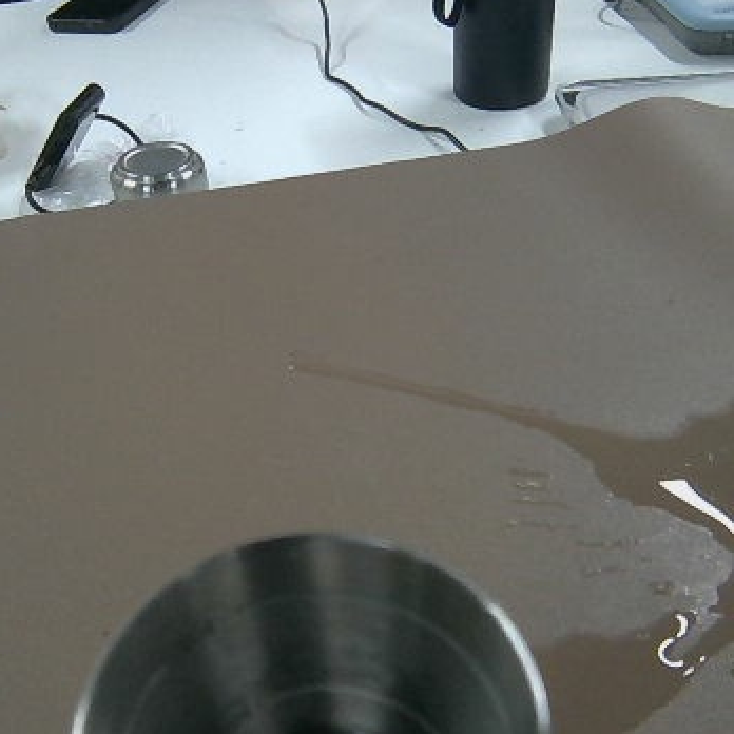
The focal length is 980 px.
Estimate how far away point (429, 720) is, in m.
0.121
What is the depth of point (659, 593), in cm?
24.6
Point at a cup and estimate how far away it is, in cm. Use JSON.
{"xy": [315, 722], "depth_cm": 13.0}
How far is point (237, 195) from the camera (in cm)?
43.0
